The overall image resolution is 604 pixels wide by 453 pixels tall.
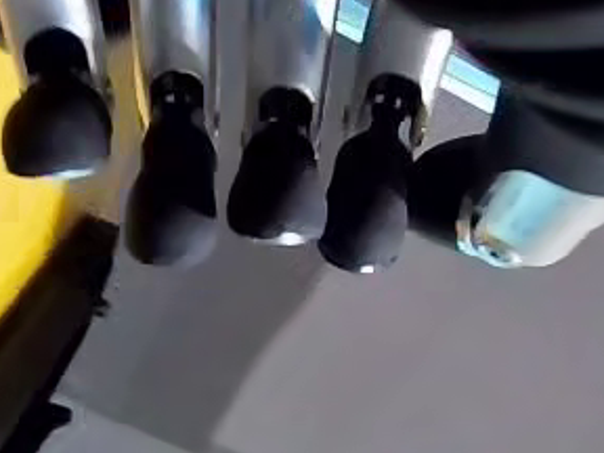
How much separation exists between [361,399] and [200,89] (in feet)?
3.11

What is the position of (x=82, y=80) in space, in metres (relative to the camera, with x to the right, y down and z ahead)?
(-0.040, -0.026, 0.119)

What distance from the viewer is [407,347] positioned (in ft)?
3.18

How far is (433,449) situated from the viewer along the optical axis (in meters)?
1.05

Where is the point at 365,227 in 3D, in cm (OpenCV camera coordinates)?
(1.1, 0.1, 11.5)

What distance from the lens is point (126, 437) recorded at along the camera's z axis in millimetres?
1126

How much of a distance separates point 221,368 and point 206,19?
94.6 cm

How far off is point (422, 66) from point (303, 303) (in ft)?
2.79

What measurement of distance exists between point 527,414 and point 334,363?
298 mm

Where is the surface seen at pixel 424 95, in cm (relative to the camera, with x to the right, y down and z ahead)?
(2.2, -2.3, 12.2)

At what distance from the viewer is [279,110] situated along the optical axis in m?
0.13

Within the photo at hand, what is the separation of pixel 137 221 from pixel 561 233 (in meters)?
0.07

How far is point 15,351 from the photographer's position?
38.2 centimetres

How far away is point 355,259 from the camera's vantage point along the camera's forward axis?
12.0 cm

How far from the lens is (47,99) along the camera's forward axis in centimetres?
11.3

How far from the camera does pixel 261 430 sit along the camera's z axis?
107.8cm

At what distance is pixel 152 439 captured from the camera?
3.678ft
